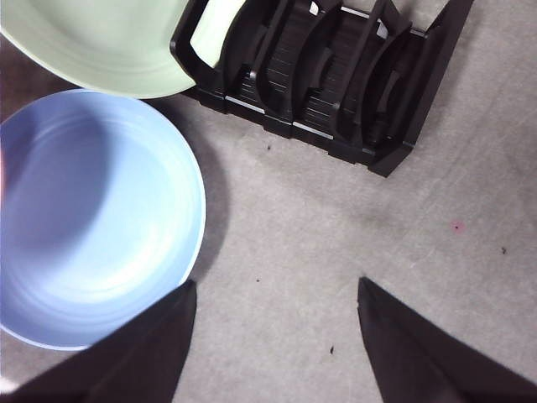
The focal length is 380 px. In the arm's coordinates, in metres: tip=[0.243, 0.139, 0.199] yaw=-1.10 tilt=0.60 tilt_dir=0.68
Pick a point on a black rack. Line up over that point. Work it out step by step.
Black rack: at (362, 104)
Going straight down, the gripper lands at: (306, 286)
Gap right in the picture ≈ 0.044 m
Gap up in the picture ≈ 0.133 m
Picture right, in the arm's axes = (cos(yaw), sin(yaw)) = (cos(-1.10), sin(-1.10)) = (0.454, -0.891)
Picture up, in the arm's axes = (-sin(yaw), cos(yaw)) = (0.891, 0.454)
Move = gap right × picture right + gap up × picture up = 0.044 × (0.454, -0.891) + 0.133 × (0.891, 0.454) = (0.138, 0.021) m
New position = tip + move = (0.243, 0.139) + (0.138, 0.021) = (0.381, 0.160) m
Length of the move = √(0.138² + 0.021²) = 0.140 m
Already lined up (within 0.02 m)? 0.140 ≥ 0.02, so no
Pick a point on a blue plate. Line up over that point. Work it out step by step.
Blue plate: at (103, 222)
Going straight down, the gripper lands at: (306, 286)
Gap right in the picture ≈ -0.162 m
Gap up in the picture ≈ 0.050 m
Picture right, in the arm's axes = (cos(yaw), sin(yaw)) = (cos(-1.10), sin(-1.10)) = (0.454, -0.891)
Picture up, in the arm's axes = (-sin(yaw), cos(yaw)) = (0.891, 0.454)
Move = gap right × picture right + gap up × picture up = -0.162 × (0.454, -0.891) + 0.050 × (0.891, 0.454) = (-0.029, 0.167) m
New position = tip + move = (0.243, 0.139) + (-0.029, 0.167) = (0.214, 0.306) m
Length of the move = √((-0.029)² + 0.167²) = 0.169 m
Already lined up (within 0.02 m)? 0.169 ≥ 0.02, so no
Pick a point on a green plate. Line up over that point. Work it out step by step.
Green plate: at (105, 45)
Going straight down, the gripper lands at: (306, 286)
Gap right in the picture ≈ -0.141 m
Gap up in the picture ≈ 0.169 m
Picture right, in the arm's axes = (cos(yaw), sin(yaw)) = (cos(-1.10), sin(-1.10)) = (0.454, -0.891)
Picture up, in the arm's axes = (-sin(yaw), cos(yaw)) = (0.891, 0.454)
Move = gap right × picture right + gap up × picture up = -0.141 × (0.454, -0.891) + 0.169 × (0.891, 0.454) = (0.087, 0.202) m
New position = tip + move = (0.243, 0.139) + (0.087, 0.202) = (0.330, 0.341) m
Length of the move = √(0.087² + 0.202²) = 0.220 m
Already lined up (within 0.02 m)? 0.220 ≥ 0.02, so no
